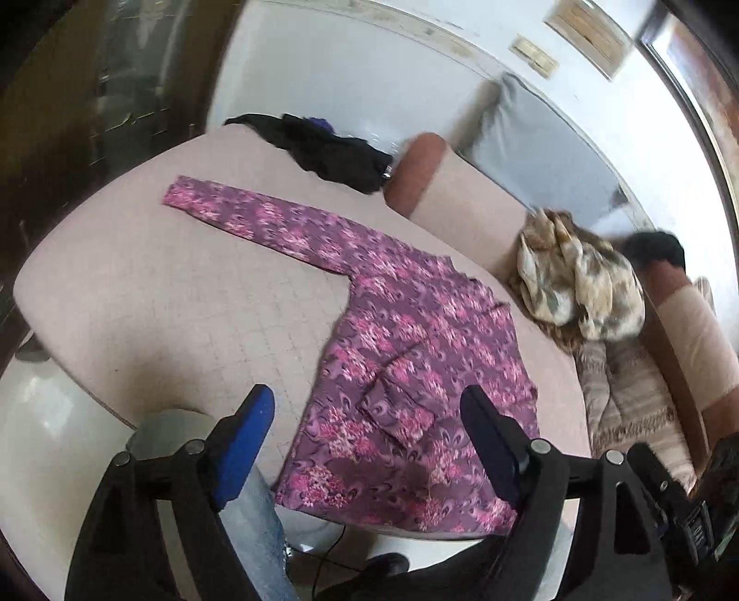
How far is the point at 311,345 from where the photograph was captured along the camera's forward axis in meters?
0.375

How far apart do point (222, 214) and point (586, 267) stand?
912 millimetres

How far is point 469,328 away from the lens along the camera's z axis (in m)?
0.561

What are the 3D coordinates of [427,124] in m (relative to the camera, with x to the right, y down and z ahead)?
(0.212, -0.668, 0.856)

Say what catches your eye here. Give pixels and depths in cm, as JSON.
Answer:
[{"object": "crumpled beige floral blanket", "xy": [577, 282], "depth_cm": 65.5}, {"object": "pinkish bed cover", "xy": [153, 301], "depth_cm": 29.6}]

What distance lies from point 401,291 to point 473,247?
40.7cm

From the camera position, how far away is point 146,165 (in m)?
0.426

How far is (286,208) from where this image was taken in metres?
0.535

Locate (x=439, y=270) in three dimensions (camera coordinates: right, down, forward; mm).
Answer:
(163, -91, 642)

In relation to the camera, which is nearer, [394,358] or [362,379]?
[362,379]

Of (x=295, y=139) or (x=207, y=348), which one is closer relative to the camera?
(x=207, y=348)

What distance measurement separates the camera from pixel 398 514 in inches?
10.91

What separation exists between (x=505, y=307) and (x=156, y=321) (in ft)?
2.301

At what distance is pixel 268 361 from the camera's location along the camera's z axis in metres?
0.331

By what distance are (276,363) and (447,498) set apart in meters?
0.296

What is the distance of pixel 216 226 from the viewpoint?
42.0 centimetres

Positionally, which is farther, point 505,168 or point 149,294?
point 505,168

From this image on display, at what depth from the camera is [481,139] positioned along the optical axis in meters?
0.751
